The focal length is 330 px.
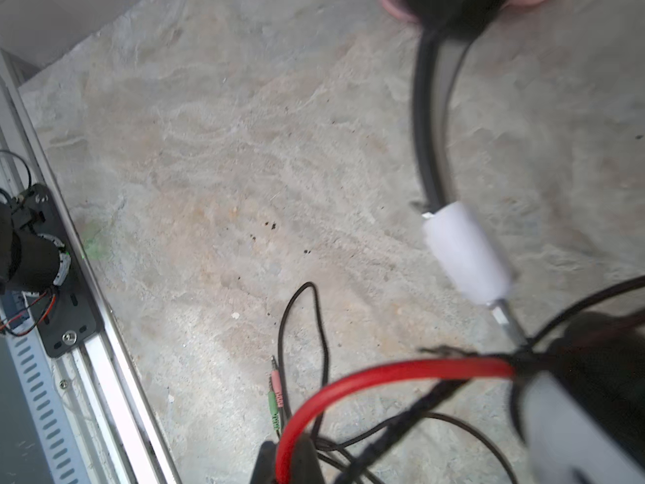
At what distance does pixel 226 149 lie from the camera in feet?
1.31

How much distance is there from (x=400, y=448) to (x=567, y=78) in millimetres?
398

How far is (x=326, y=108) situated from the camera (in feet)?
1.32

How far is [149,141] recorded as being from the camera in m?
0.41

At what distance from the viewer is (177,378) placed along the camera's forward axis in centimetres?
34.4

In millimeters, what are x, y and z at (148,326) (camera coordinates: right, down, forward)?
(-201, 91, 357)

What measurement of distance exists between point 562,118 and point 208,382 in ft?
1.49

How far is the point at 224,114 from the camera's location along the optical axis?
40.8 cm

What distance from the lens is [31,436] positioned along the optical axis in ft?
1.08

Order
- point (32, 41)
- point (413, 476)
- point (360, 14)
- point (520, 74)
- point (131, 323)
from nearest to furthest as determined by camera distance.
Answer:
point (413, 476) → point (131, 323) → point (520, 74) → point (360, 14) → point (32, 41)

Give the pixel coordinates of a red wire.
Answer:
[394, 369]

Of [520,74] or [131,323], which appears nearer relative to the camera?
[131,323]

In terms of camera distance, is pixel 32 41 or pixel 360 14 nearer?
pixel 360 14

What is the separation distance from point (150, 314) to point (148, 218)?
0.355ft

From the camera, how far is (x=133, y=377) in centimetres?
34.5

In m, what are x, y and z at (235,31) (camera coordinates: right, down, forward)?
(-0.115, -0.247, 0.432)

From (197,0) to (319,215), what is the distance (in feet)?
1.05

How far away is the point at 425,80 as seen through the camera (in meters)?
0.13

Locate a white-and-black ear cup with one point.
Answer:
[598, 454]
